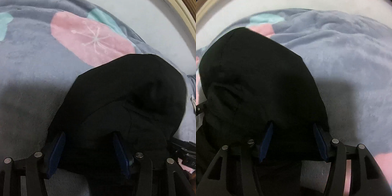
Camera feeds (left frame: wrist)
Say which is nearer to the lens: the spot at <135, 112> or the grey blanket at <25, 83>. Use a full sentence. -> Of the two, the spot at <135, 112> and the grey blanket at <25, 83>, the one nearest the camera is the grey blanket at <25, 83>.
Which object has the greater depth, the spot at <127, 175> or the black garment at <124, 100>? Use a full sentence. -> Of the spot at <127, 175> and the black garment at <124, 100>, the one farther from the camera is the black garment at <124, 100>.
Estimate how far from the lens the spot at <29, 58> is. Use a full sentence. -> The camera's distance to the spot at <29, 58> comes out to 0.109 meters.
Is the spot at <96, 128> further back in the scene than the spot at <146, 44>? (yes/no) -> no
